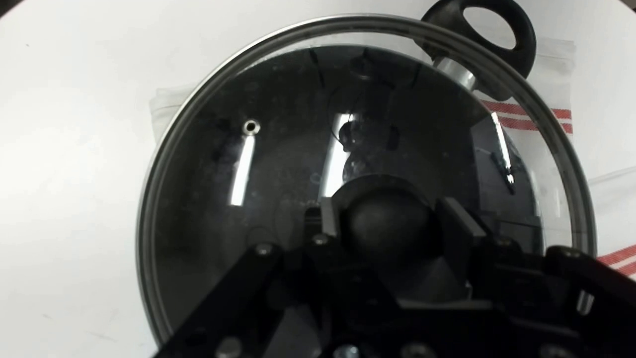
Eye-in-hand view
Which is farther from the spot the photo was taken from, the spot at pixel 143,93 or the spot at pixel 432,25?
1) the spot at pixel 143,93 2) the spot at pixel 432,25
1)
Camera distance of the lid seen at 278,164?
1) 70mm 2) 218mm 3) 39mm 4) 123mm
2)
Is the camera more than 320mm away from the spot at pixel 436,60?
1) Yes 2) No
2)
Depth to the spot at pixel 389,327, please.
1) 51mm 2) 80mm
2)
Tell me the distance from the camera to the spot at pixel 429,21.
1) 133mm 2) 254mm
2)
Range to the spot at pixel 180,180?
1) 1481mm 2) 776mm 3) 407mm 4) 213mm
4)
